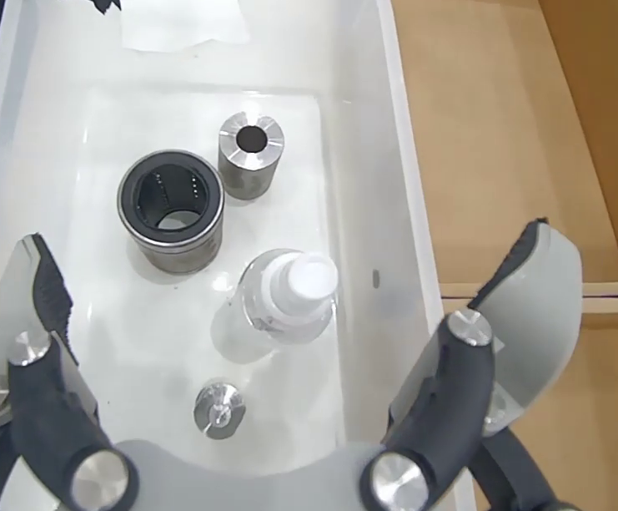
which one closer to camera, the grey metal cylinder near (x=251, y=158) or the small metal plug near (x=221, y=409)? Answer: Looks like the small metal plug.
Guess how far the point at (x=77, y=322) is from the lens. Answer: 22.4 cm from the camera.
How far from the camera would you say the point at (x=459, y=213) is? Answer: Looks like 29.1 cm.
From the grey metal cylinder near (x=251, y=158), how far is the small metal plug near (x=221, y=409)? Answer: It's about 12.8 cm.
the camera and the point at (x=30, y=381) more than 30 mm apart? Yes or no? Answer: yes
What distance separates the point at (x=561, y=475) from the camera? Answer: It's about 26.5 cm away.
